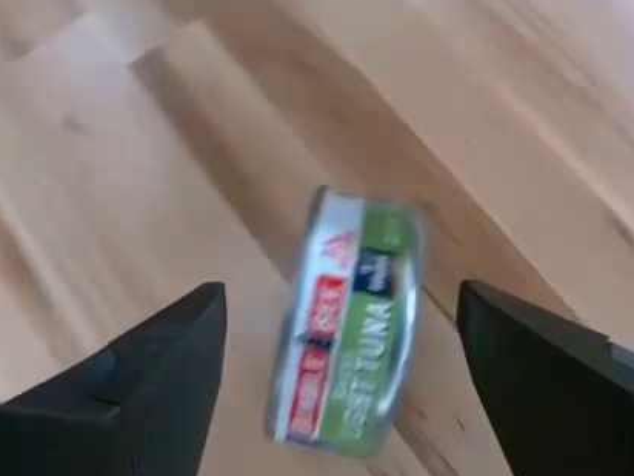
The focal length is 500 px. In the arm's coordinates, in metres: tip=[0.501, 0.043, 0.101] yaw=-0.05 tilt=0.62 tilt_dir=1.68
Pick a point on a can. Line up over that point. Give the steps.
Can: at (359, 390)
Where the gripper would land: (350, 309)
Gap right in the picture ≈ 0.002 m
Gap up in the picture ≈ -0.020 m
Picture right, in the arm's axes = (cos(yaw), sin(yaw)) = (cos(-0.05), sin(-0.05)) = (0.999, -0.050)
Picture up, in the arm's axes = (-sin(yaw), cos(yaw)) = (0.050, 0.999)
Move = gap right × picture right + gap up × picture up = 0.002 × (0.999, -0.050) + (-0.020) × (0.050, 0.999) = (0.001, -0.020) m
New position = tip + move = (0.501, 0.043) + (0.001, -0.020) = (0.502, 0.023) m
Length of the move = √(0.001² + (-0.020)²) = 0.02002 m
Lined up before moving (within 0.02 m)? 0.02002 ≥ 0.02, so no
